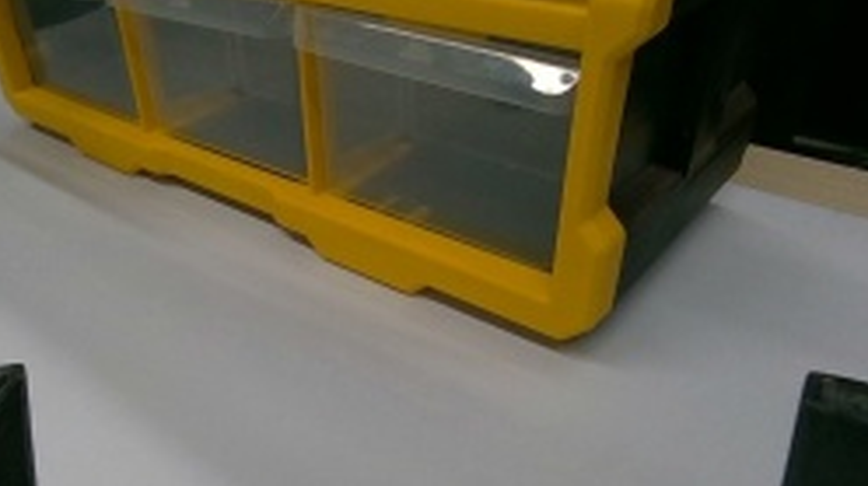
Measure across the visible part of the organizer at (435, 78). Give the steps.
Actual size ≈ 38.0 cm
Edge pixels: (36, 125), (747, 125)
Size in pixels = 747 − 36 = 711 px
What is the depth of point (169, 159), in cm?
39.1
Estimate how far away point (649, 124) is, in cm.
25.5
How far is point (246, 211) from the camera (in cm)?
38.1
